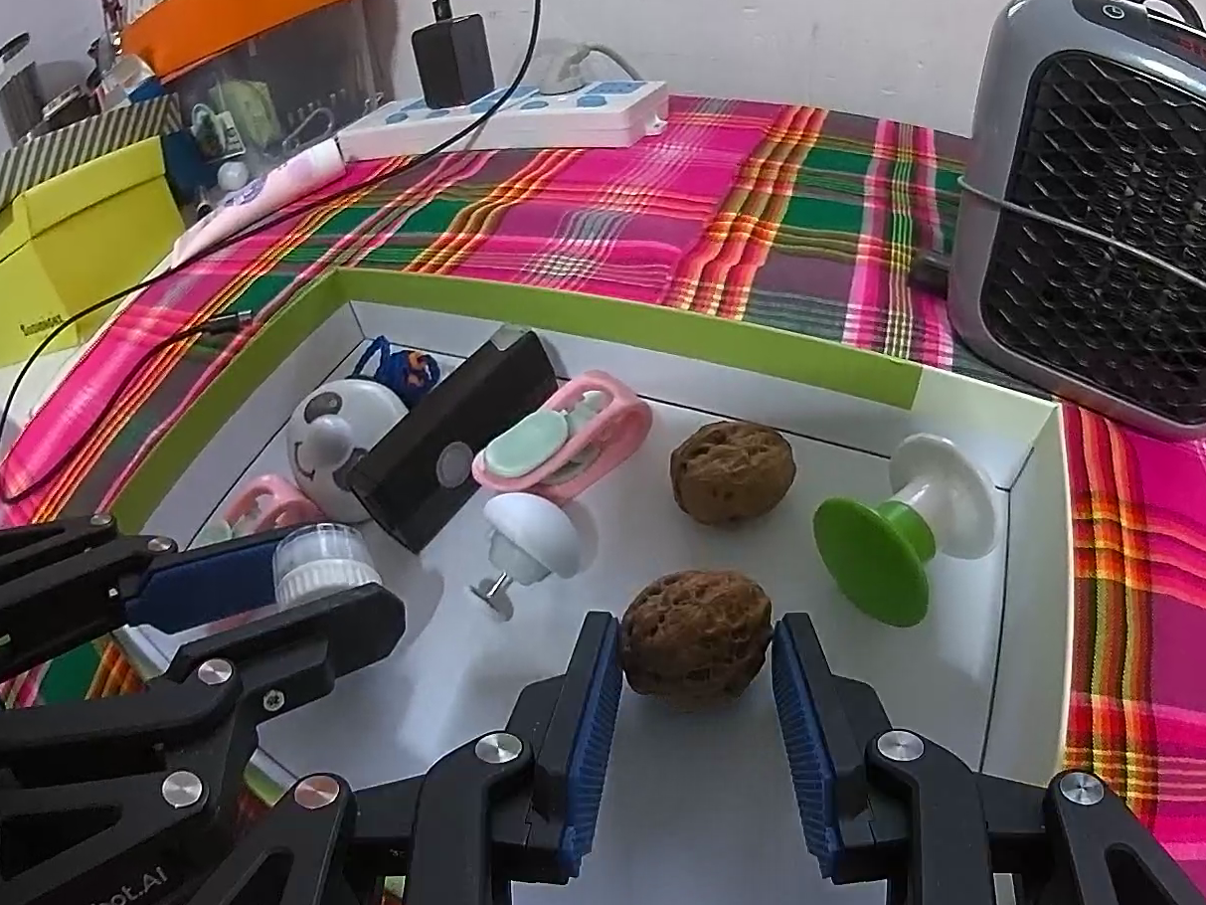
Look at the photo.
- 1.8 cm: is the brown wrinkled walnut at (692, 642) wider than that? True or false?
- True
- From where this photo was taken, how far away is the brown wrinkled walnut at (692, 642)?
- Roughly 10.7 cm
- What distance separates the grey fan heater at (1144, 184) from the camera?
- Roughly 11.5 cm
